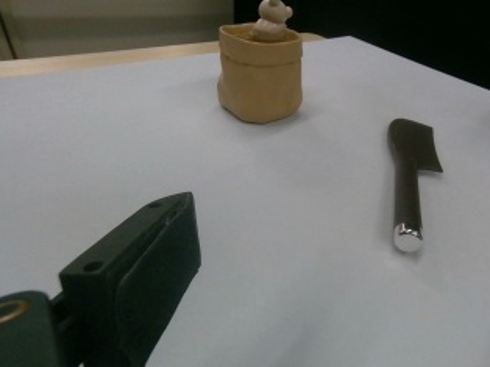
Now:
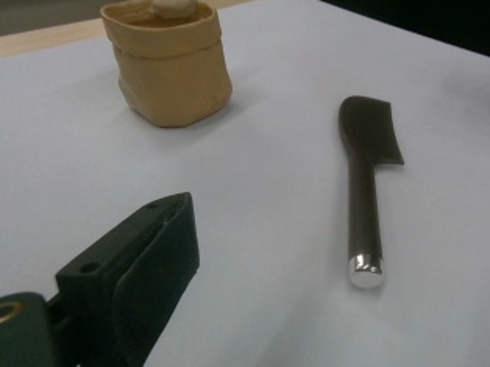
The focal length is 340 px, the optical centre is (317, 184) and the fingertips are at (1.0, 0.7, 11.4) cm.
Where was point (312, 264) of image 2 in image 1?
[362, 231]
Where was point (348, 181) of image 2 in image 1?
[394, 178]
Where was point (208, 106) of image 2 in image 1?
[282, 110]
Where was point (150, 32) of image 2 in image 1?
[253, 44]
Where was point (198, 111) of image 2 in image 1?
[275, 113]
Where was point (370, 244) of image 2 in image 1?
[413, 216]
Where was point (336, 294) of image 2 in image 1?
[380, 254]
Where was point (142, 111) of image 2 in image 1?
[232, 108]
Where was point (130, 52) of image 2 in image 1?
[235, 58]
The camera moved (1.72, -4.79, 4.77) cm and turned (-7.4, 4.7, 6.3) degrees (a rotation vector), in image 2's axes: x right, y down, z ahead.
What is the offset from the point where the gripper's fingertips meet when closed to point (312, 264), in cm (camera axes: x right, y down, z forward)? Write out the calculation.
In image 1: (362, 231)
Lens distortion: small
With the camera's turn undone = (362, 231) rotated by (7.4, -4.7, -6.3) degrees = (336, 183)
Shift in y = 183 − 264 = -81 px
Pixels from centre = 183 − 184 = -1 px
Depth = (focal length × move down − pixels from centre × move ahead) / shift = (340 × (-4.79) − (-1) × 4.77) / (-81) = (-1628.6 − (-4.77)) / (-81) = -1623.83 / (-81) = 20.0 cm
Right of the camera = (x − centre x) × depth / focal length = (312 − 317) × 20.0 / 340 = -0.3 cm
Down from the camera = (y − centre y) × depth / focal length = (264 − 184) × 20.0 / 340 = 4.7 cm
From the fingertips = (right, down, depth) − fingertips = (-0.3, 4.7, 20.0) − (1.0, 0.7, 11.4) = (-1.3, 4.0, 8.6) cm
Between the fingers? no
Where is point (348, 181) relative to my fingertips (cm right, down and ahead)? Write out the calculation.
In image 1: (394, 178)
Lens distortion: small
With the camera's turn undone = (394, 178) rotated by (7.4, -4.7, -6.3) degrees = (362, 127)
Shift in y = 127 − 181 = -54 px
Pixels from centre = 127 − 184 = -57 px
Depth = (focal length × move down − pixels from centre × move ahead) / shift = (340 × (-4.79) − (-57) × 4.77) / (-54) = (-1628.6 − (-271.89)) / (-54) = -1356.71 / (-54) = 25.1 cm
Right of the camera = (x − centre x) × depth / focal length = (348 − 317) × 25.1 / 340 = 2.3 cm
Down from the camera = (y − centre y) × depth / focal length = (181 − 184) × 25.1 / 340 = -0.2 cm
From the fingertips = (right, down, depth) − fingertips = (2.3, -0.2, 25.1) − (1.0, 0.7, 11.4) = (1.3, -0.9, 13.7) cm
Between the fingers? no
